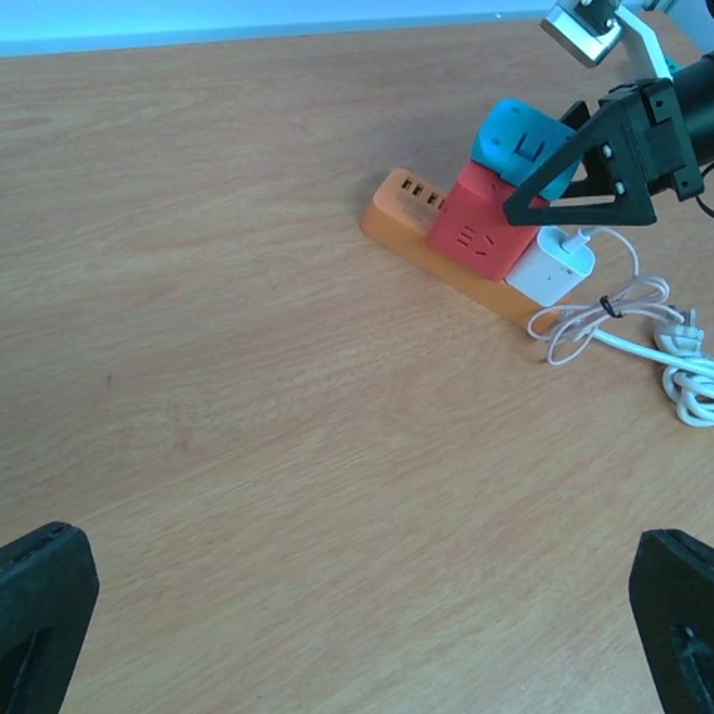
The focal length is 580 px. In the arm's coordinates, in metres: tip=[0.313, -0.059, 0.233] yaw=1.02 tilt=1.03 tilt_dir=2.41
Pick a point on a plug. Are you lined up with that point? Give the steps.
Plug: pixel (558, 261)
Going straight down, the gripper lands at: (233, 655)
Error right in the picture ≈ 0.171 m
Error up in the picture ≈ 0.226 m
Picture right, in the arm's axes = (cos(yaw), sin(yaw)) = (cos(1.02), sin(1.02)) = (0.523, 0.852)
Picture up, in the arm's axes = (-sin(yaw), cos(yaw)) = (-0.852, 0.523)
Move = error right × picture right + error up × picture up = 0.171 × (0.523, 0.852) + 0.226 × (-0.852, 0.523) = (-0.103, 0.264) m
Goal = tip + move = (0.313, -0.059) + (-0.103, 0.264) = (0.210, 0.205) m
Distance to move = √((-0.103)² + 0.264²) = 0.283 m
Lined up (within 0.02 m)? 0.283 ≥ 0.02, so no
